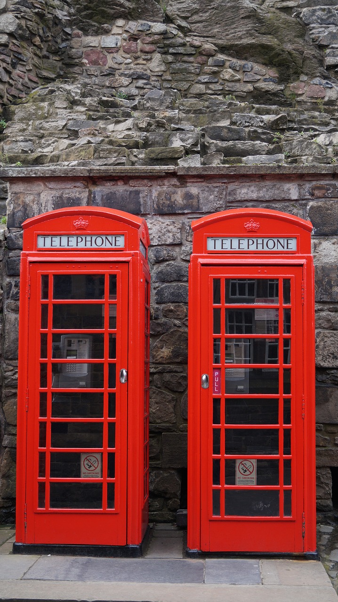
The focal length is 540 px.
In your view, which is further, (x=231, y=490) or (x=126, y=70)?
(x=126, y=70)

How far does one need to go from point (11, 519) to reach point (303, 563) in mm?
2676

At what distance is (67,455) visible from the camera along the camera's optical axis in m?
4.05

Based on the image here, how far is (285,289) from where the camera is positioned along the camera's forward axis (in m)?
4.03

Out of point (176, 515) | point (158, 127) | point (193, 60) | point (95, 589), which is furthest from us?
point (193, 60)

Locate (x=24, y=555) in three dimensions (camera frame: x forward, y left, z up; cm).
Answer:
(405, 109, -192)

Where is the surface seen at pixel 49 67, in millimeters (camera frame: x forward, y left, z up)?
(10016, 2242, 4374)

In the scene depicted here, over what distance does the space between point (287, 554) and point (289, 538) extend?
0.40ft

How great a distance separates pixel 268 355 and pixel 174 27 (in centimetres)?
836

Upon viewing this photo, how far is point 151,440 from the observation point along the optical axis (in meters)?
4.98

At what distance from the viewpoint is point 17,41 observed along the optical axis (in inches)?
364

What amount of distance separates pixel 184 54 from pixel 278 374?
773 cm

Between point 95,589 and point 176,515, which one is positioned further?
point 176,515

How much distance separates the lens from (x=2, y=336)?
510 centimetres

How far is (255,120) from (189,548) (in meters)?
5.31

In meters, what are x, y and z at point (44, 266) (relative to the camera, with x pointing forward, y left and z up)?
(4.08, 0.95, 0.26)

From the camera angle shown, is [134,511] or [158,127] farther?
[158,127]

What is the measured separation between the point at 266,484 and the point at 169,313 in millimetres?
1830

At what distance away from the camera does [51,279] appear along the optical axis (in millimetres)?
4074

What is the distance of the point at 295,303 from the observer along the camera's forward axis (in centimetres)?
400

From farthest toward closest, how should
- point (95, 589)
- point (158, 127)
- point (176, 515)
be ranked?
point (158, 127)
point (176, 515)
point (95, 589)

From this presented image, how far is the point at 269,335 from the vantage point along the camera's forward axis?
13.2 ft

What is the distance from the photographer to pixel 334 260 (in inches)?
198
